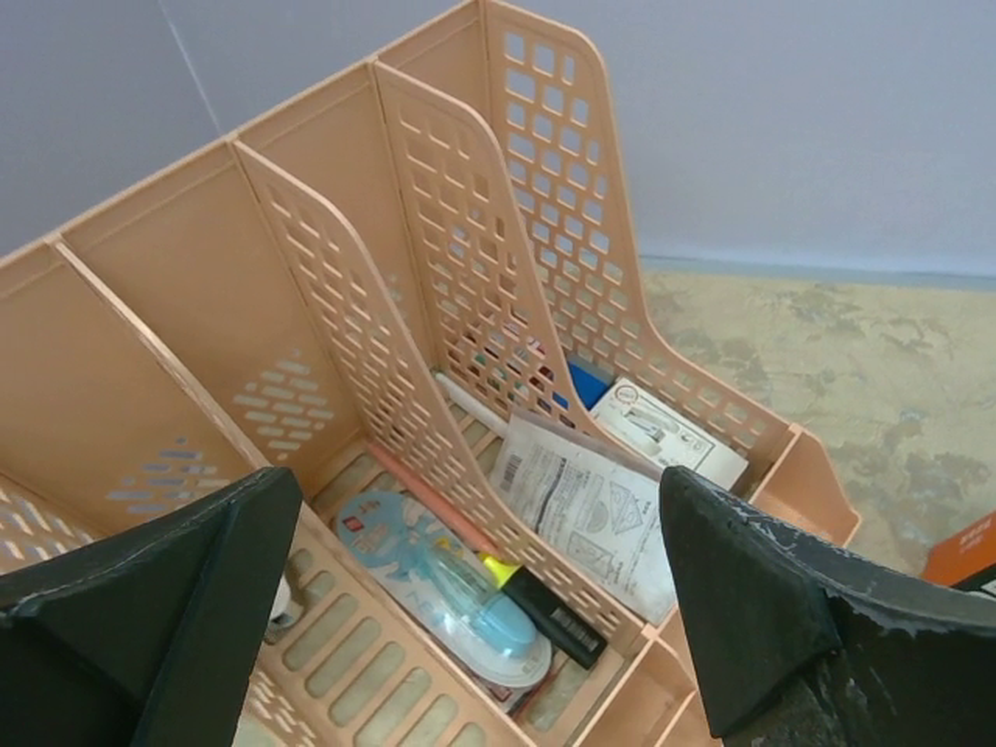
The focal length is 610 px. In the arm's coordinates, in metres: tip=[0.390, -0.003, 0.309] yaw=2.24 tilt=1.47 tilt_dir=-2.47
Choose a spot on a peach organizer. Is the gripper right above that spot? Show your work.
Peach organizer: at (257, 310)
Where the gripper would land: (503, 676)
Offset right in the picture ≈ -0.128 m
Offset up in the picture ≈ 0.155 m
Picture right, in the arm's axes = (cos(yaw), sin(yaw)) = (cos(2.24), sin(2.24)) = (-0.620, 0.784)
Picture up, in the arm's axes = (-sin(yaw), cos(yaw)) = (-0.784, -0.620)
Move = offset right * picture right + offset up * picture up = -0.128 * (-0.620, 0.784) + 0.155 * (-0.784, -0.620) = (-0.042, -0.196) m
Goal = tip + move = (0.390, -0.003) + (-0.042, -0.196) = (0.348, -0.199) m
Distance to move = sqrt((-0.042)^2 + (-0.196)^2) = 0.200 m
Lined up (within 0.02 m)? 0.200 >= 0.02, so no
